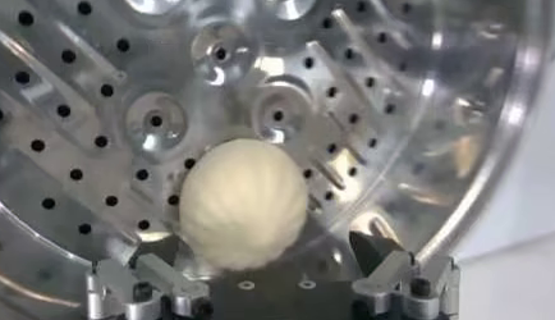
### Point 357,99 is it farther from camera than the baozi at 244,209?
Yes.

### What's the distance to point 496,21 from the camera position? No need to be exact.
0.24 meters.

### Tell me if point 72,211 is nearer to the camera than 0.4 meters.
Yes.

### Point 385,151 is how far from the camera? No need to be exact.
0.29 meters.

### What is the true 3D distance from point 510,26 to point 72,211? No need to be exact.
0.26 meters.

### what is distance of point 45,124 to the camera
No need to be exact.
0.21 meters.

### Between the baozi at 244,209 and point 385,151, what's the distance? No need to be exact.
0.11 meters.

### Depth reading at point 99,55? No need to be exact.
0.21 meters.

